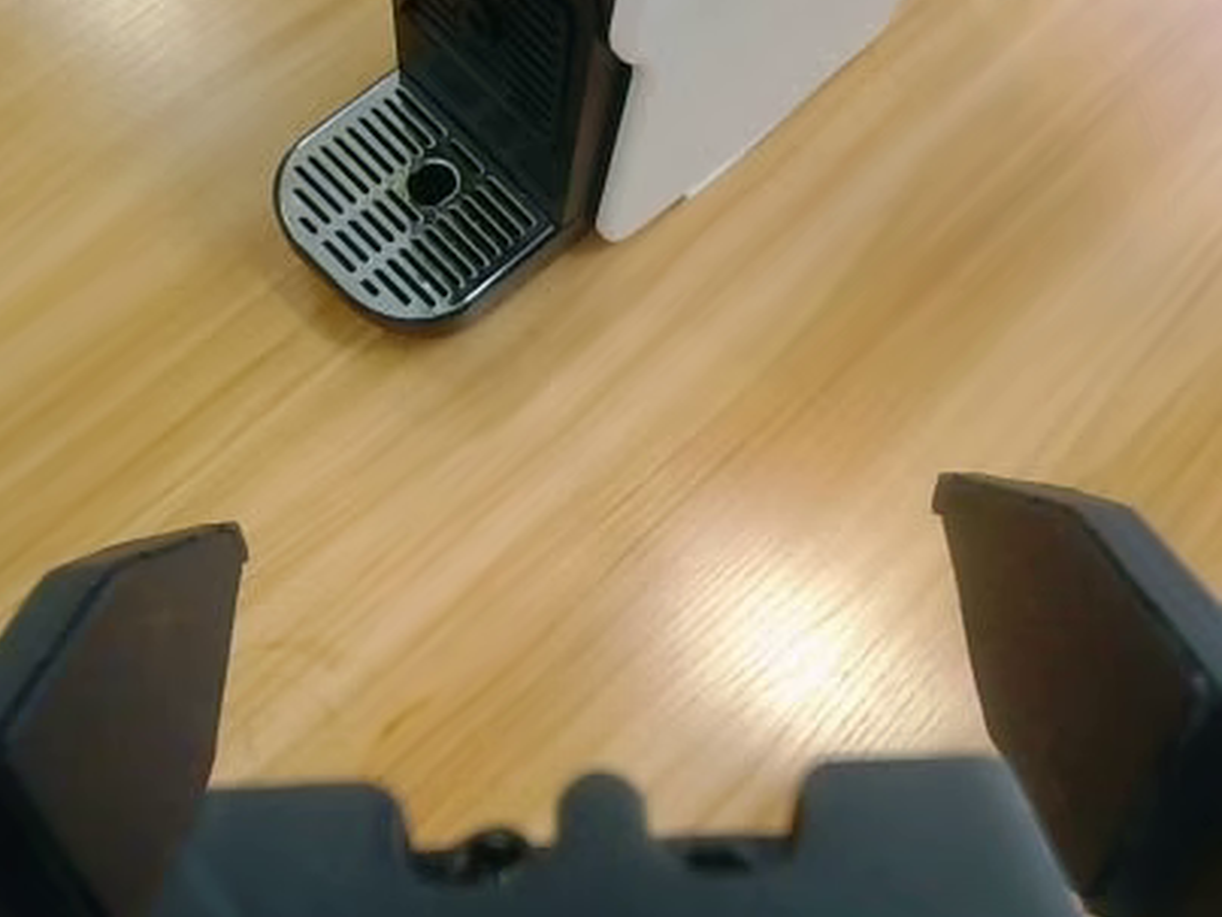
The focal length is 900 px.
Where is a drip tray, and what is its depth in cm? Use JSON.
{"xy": [391, 201], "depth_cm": 31.3}
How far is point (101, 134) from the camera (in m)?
0.329
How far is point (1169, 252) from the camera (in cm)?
38.8
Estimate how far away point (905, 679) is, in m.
0.332
